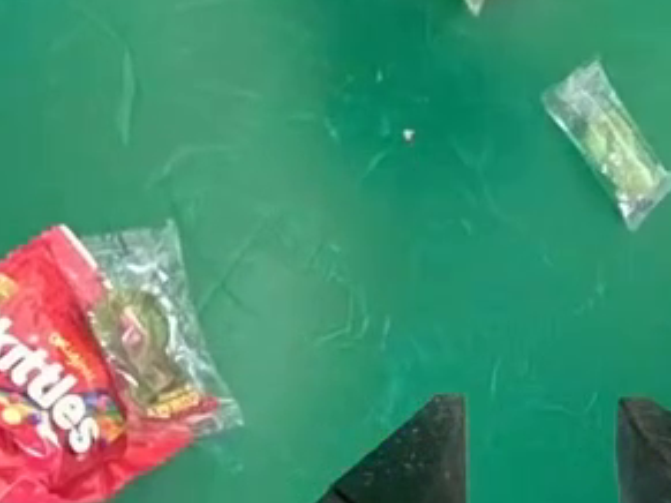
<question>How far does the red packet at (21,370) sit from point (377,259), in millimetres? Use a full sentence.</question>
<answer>The Euclidean distance from point (377,259) to the red packet at (21,370) measures 129 millimetres.</answer>
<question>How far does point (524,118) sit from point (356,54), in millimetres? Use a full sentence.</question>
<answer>The Euclidean distance from point (356,54) to point (524,118) measures 81 millimetres.</answer>
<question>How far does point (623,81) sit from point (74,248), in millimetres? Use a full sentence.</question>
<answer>The Euclidean distance from point (74,248) to point (623,81) measures 253 millimetres.</answer>
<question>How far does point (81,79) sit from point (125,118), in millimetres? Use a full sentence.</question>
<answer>The Euclidean distance from point (125,118) to point (81,79) measures 18 millimetres.</answer>
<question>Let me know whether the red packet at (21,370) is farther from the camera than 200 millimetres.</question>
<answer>yep</answer>
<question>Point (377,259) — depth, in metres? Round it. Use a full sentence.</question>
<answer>Along the camera's viewing axis, point (377,259) is 0.30 metres out.</answer>
